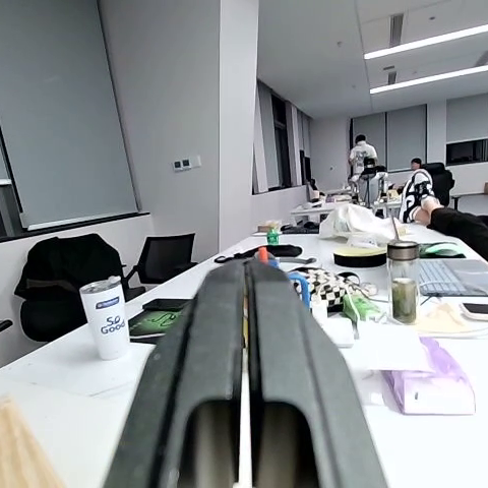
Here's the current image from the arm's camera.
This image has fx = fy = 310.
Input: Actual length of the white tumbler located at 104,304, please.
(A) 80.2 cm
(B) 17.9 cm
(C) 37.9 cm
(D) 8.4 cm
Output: B
